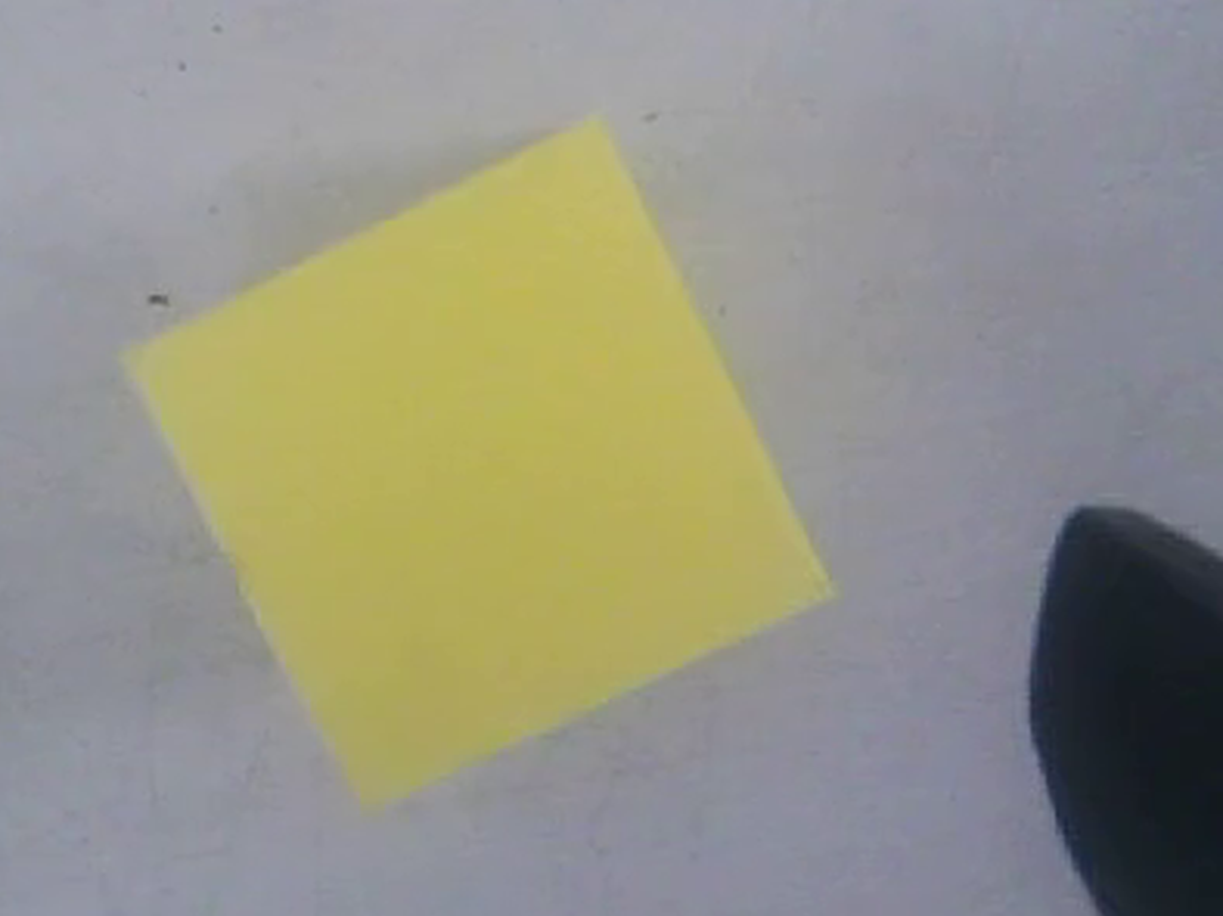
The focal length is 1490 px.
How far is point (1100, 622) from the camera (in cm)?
11.0
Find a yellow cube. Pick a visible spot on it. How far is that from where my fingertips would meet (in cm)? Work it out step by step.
Where the fingertips would meet: at (459, 701), depth ≈ 12.1 cm
Yellow cube: at (479, 454), depth ≈ 16.7 cm
Ahead = object depth − fingertip depth = 16.7 − 12.1 = 4.6 cm
Right of the fingertips ≈ 0.2 cm
Down from the fingertips ≈ -1.7 cm
Straight-line distance = √(ahead² + right² + down²) = √(4.6² + 0.2² + (-1.7)²) = 4.9 cm
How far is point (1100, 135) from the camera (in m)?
0.221
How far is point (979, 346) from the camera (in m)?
0.224
